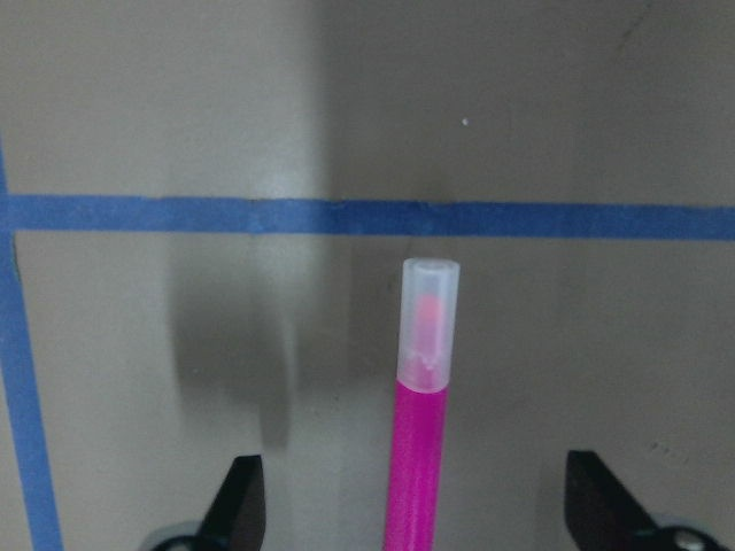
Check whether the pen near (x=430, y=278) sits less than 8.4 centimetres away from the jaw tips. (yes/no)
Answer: Yes.
